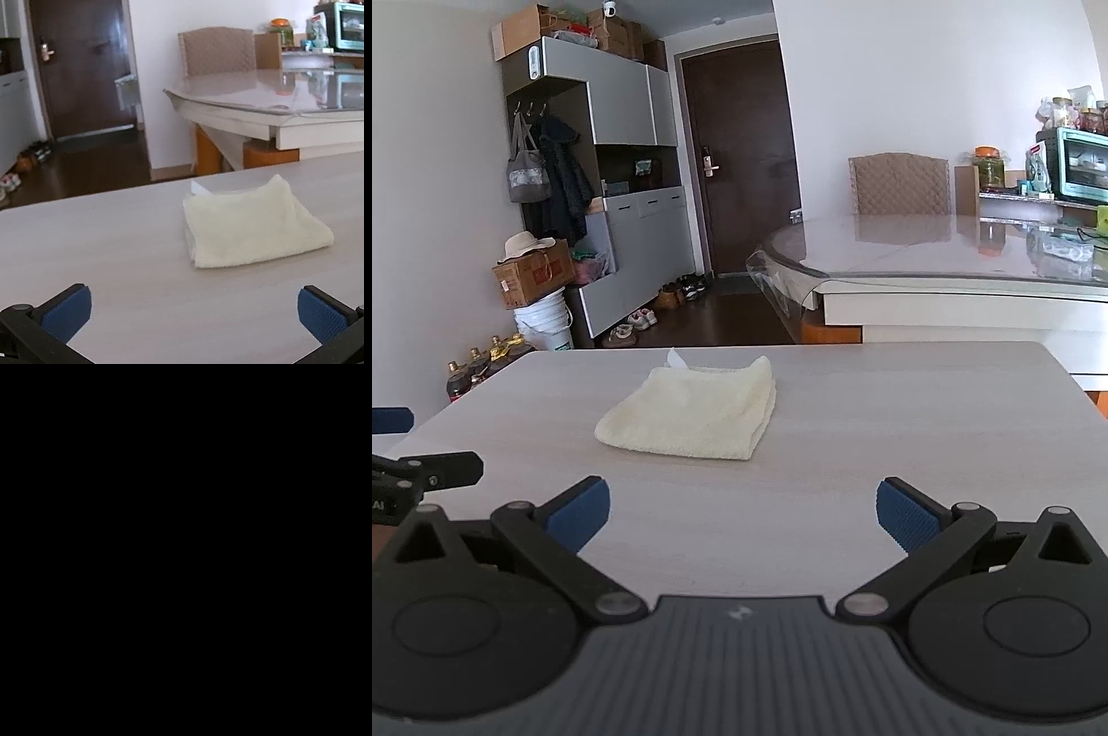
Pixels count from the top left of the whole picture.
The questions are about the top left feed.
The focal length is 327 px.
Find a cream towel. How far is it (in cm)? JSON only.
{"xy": [254, 228], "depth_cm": 36.3}
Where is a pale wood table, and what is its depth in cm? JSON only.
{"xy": [114, 270], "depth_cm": 33.1}
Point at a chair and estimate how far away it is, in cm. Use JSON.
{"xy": [219, 52], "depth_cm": 164.0}
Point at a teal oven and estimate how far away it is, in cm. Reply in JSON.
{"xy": [360, 28], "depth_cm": 154.1}
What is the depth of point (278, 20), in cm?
163.7
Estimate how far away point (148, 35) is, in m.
1.706
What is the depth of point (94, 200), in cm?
49.2
